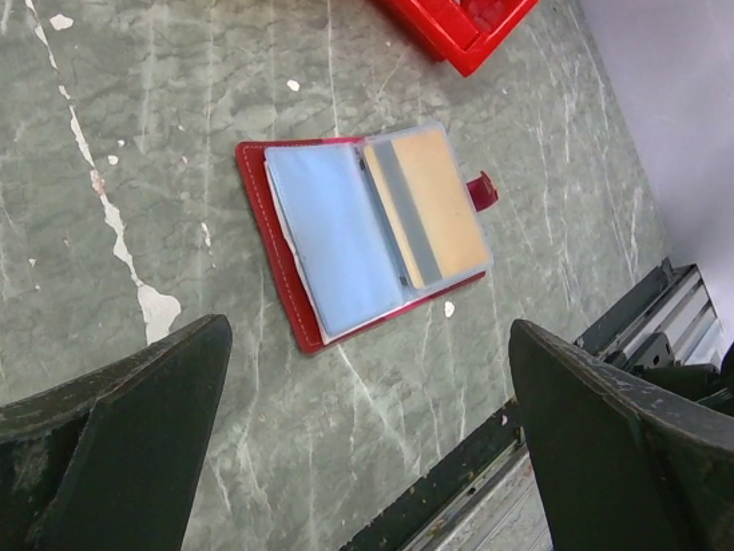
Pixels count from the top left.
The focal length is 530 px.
Relative to the camera, the surface at <239, 95> sits at a depth of 0.260 m.
The surface at <669, 10> sits 0.574 m from the camera.
Measured from the camera, the surface at <42, 213> is 0.192 m away.
In this image, the depth of the surface at <435, 203> is roughly 0.304 m.
The camera is separated from the surface at <579, 265> by 0.450 m.
